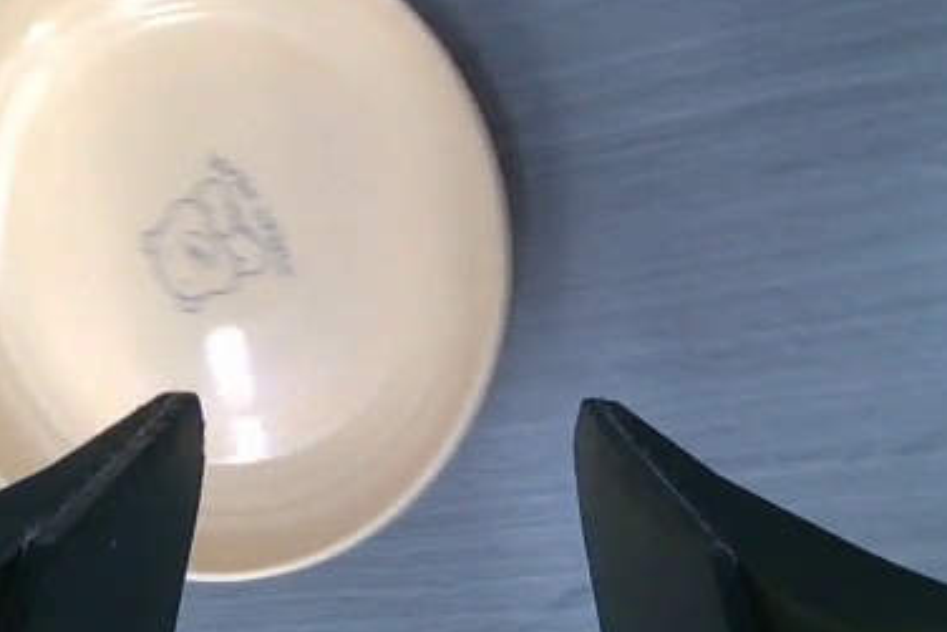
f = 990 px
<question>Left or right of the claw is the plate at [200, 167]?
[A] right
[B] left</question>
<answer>B</answer>
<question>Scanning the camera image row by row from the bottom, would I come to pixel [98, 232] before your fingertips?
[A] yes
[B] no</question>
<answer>B</answer>
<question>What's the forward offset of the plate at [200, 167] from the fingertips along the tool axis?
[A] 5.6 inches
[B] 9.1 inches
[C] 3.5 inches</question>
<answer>A</answer>
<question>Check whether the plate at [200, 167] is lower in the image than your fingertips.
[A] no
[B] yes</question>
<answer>A</answer>
